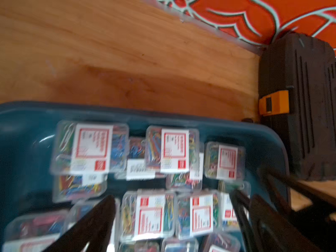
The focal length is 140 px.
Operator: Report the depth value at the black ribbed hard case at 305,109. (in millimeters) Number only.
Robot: 215
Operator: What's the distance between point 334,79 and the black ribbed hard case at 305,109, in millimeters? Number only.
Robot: 101
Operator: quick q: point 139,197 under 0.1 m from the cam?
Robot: No.
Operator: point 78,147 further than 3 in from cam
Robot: Yes.
